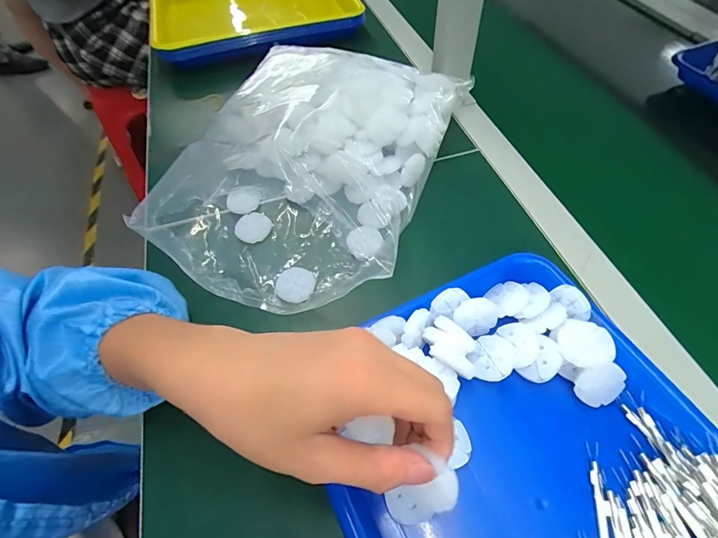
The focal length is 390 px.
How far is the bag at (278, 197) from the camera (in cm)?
42.4
